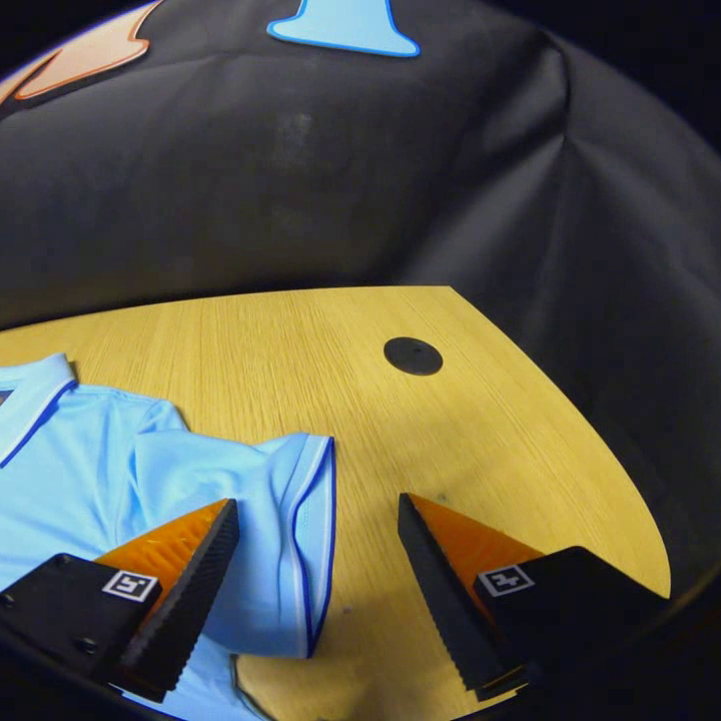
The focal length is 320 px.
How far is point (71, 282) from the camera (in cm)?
25.6
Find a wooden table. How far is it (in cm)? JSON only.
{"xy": [481, 432], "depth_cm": 21.2}
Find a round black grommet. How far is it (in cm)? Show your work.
Position in the image: (413, 355)
Opposite edges: (383, 348), (443, 363)
Size in the image = sqrt((443 - 383)**2 + (363 - 348)**2) = 62 px
Physical size ~ 5.7 cm
Distance = focal length * physical size / size in the image = 320 * 5.7 / 62 = 29.4 cm
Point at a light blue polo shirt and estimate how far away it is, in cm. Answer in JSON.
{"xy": [70, 470], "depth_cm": 15.2}
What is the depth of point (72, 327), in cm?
27.3
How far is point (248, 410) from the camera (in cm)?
21.5
